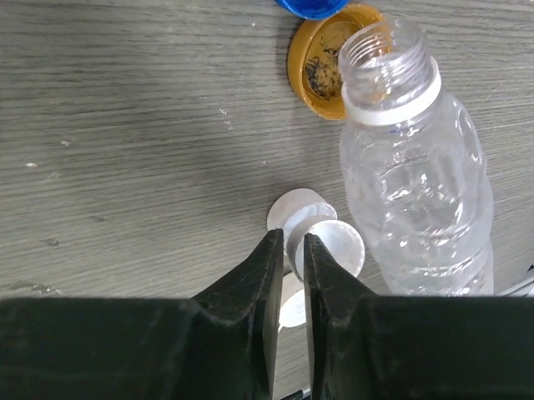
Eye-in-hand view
Are the gripper fingertips closer than 0.045 m to the bottle at 413,160? Answer yes or no. -> No
How far is the white cap at 300,214 in front of your fingers, counting only the gripper's forward direction? -> About 0.014 m
Please report the left/right offset of the white cap at 300,214 from the gripper. -> Right 0.004 m
